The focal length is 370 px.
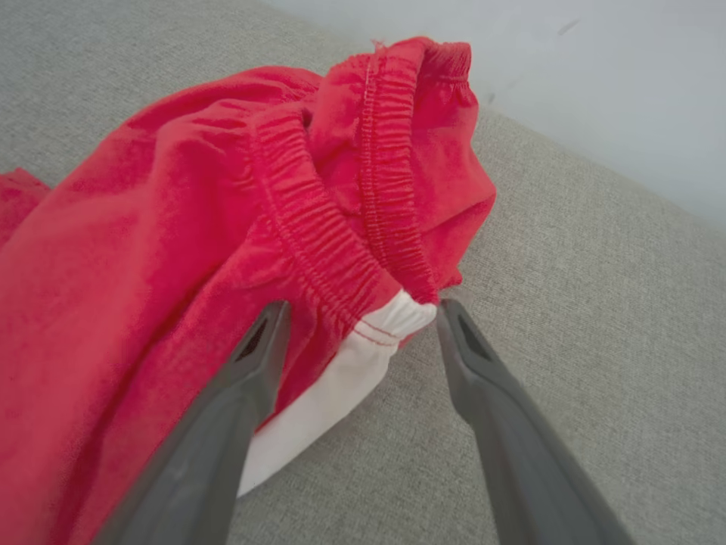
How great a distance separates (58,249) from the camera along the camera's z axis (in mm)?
114

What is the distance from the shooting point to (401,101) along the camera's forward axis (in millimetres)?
111

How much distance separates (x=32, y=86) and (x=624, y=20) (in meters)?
0.376

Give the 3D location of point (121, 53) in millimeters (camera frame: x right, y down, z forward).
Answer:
(-121, -110, 184)

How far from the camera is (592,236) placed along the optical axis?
0.625 ft

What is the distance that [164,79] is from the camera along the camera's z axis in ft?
0.593

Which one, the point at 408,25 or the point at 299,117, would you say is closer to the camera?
the point at 299,117

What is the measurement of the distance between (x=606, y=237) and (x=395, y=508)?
0.169 m

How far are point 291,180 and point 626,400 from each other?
16.1 cm

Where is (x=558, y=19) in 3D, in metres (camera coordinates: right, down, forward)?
(0.156, -0.203, 0.285)

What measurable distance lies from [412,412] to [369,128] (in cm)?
9.9

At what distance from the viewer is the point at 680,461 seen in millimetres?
144

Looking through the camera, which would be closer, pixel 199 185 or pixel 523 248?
pixel 199 185

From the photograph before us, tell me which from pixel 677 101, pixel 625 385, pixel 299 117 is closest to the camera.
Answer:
pixel 299 117

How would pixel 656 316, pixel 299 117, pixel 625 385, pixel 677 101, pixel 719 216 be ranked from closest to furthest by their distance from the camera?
pixel 299 117
pixel 625 385
pixel 656 316
pixel 677 101
pixel 719 216

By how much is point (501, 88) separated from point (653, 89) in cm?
12.6

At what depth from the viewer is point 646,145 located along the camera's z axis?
0.327 m

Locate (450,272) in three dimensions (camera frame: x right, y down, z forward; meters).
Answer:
(0.030, 0.000, 0.128)

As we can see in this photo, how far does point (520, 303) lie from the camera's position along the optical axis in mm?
162

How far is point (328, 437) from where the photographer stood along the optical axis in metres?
0.127

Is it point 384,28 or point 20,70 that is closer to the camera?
point 20,70

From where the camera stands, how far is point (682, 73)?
0.887 ft

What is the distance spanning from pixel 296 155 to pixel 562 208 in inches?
6.13
